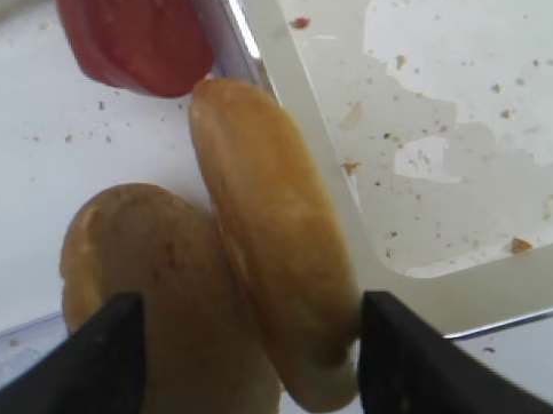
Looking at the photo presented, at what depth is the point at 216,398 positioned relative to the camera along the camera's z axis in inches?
5.41

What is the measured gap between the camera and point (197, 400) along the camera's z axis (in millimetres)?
133

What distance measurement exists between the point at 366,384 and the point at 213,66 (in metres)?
0.101

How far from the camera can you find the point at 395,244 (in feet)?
0.649

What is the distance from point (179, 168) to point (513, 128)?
11.0 centimetres

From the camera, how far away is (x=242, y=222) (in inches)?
4.49

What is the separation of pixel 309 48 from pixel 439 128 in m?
0.049

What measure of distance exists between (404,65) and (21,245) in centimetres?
15.2

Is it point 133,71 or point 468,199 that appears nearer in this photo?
point 133,71

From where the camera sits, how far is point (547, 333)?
0.685 feet

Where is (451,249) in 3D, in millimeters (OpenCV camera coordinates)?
(60, 15, 197)

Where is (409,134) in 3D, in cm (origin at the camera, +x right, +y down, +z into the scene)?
(4.3, -2.3, 18.4)

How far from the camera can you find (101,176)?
19.8 centimetres

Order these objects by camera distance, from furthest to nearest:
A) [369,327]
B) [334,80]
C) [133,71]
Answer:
1. [334,80]
2. [133,71]
3. [369,327]

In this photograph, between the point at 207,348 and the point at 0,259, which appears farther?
the point at 0,259

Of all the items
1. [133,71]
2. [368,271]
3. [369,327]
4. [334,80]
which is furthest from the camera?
[368,271]

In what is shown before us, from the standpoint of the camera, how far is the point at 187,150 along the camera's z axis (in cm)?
19.2

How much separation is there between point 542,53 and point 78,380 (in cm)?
15.8

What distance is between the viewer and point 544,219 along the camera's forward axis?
19.1cm

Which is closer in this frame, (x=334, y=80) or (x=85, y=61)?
(x=85, y=61)

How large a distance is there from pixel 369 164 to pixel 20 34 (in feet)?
0.402

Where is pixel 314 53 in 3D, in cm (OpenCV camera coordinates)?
(1.2, -4.8, 17.6)

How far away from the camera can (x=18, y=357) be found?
0.753 feet
